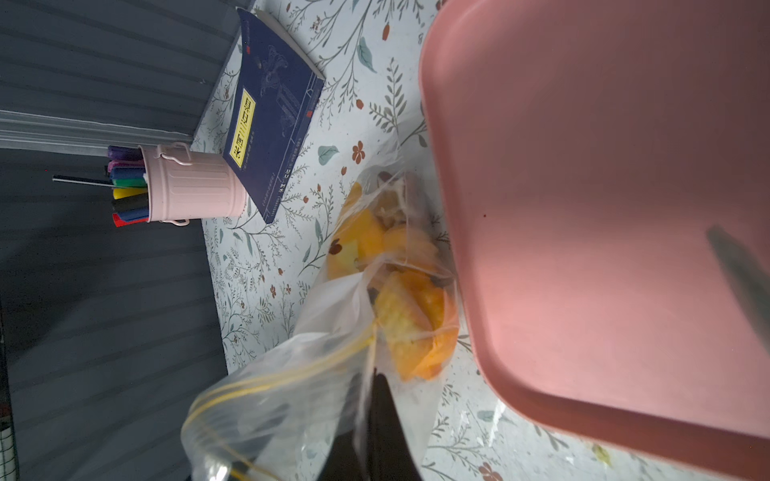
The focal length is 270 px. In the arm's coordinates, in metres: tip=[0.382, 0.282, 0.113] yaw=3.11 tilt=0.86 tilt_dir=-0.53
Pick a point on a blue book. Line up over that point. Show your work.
Blue book: at (279, 81)
Spot straight below the gripper: (487, 316)
Gap right in the image ≈ -0.206 m
Gap up in the image ≈ 0.179 m
Image right, in the arm's axes = (cos(yaw), sin(yaw)) = (cos(3.11), sin(3.11)) = (-1.000, 0.032)
Image up, in the arm's axes = (-sin(yaw), cos(yaw)) = (-0.032, -1.000)
Move = gap right · image right + gap up · image up = -0.206 · (-1.000, 0.032) + 0.179 · (-0.032, -1.000) = (0.200, -0.186) m
Target = tip + move = (0.382, 0.282) + (0.200, -0.186) = (0.582, 0.096) m
Distance to move = √(0.200² + (-0.186)²) = 0.273 m
Lined up already (within 0.02 m)? 0.273 ≥ 0.02, so no
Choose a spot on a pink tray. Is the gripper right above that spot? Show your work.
Pink tray: at (597, 109)
Spot straight below the gripper: (487, 316)
Gap right in the image ≈ 0.045 m
Gap up in the image ≈ 0.100 m
Image right, in the arm's axes = (cos(yaw), sin(yaw)) = (cos(3.11), sin(3.11)) = (-1.000, 0.032)
Image up, in the arm's axes = (-sin(yaw), cos(yaw)) = (-0.032, -1.000)
Move = gap right · image right + gap up · image up = 0.045 · (-1.000, 0.032) + 0.100 · (-0.032, -1.000) = (-0.048, -0.099) m
Target = tip + move = (0.382, 0.282) + (-0.048, -0.099) = (0.334, 0.183) m
Distance to move = √((-0.048)² + (-0.099)²) = 0.110 m
Lined up (within 0.02 m)? 0.110 ≥ 0.02, so no
